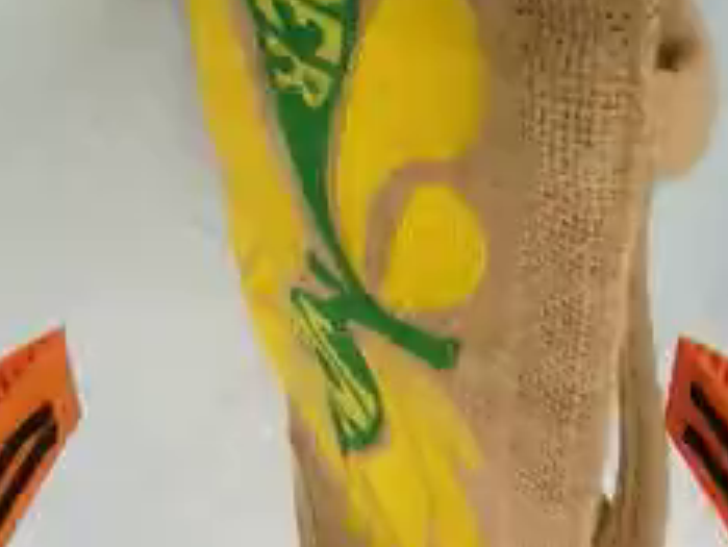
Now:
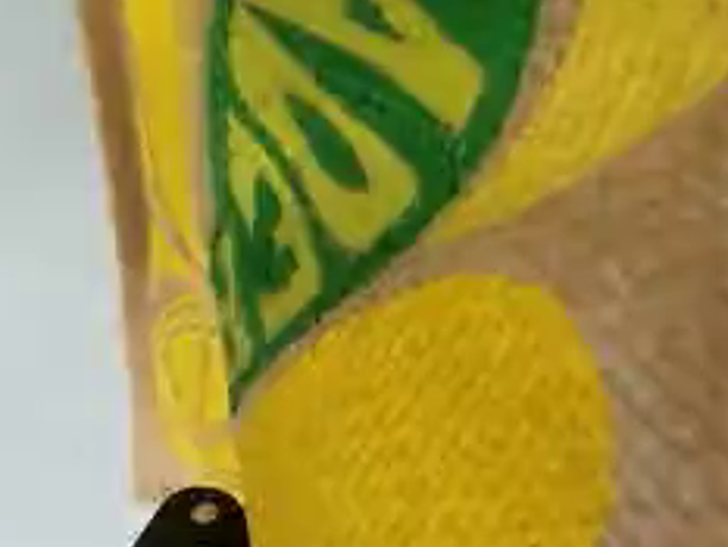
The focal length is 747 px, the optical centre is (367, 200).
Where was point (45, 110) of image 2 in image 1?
[37, 244]
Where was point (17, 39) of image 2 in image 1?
out of view
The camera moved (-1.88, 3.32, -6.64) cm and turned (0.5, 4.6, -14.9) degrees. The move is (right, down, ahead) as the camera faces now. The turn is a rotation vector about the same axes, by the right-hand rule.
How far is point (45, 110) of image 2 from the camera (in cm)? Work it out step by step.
Same point in image 1: (37, 244)
Lens distortion: small
Corrected for the turn = (37, 244) rotated by (-0.5, -4.6, 14.9) degrees = (-38, 155)
Shift in x = -38 - 45 = -83 px
Pixels from centre = -38 - 367 = -405 px
Depth = (focal length * move right - pixels from centre * move ahead) / shift = (747 * (-1.88) - (-405) * (-6.64)) / (-83) = (-1404.36 - 2689.2) / (-83) = -4093.56 / (-83) = 49.3 cm
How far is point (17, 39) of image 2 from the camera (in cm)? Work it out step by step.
Same point in image 1: out of view, so can't triangulate
Depth ≈ 47.1 cm
